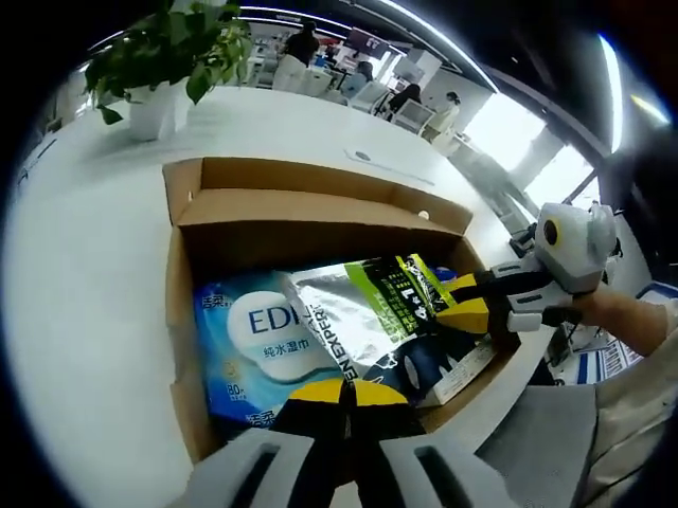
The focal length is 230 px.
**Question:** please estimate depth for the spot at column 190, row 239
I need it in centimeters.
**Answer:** around 11.3 centimeters

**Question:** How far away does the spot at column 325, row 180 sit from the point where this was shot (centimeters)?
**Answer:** around 28.8 centimeters

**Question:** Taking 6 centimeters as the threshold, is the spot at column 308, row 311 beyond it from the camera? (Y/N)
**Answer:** Y

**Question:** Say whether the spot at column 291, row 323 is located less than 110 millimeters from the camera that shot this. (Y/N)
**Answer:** N

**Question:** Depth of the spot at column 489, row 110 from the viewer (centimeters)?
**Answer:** around 310.4 centimeters

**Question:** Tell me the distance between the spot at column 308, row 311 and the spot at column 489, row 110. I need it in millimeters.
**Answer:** around 5605 millimeters

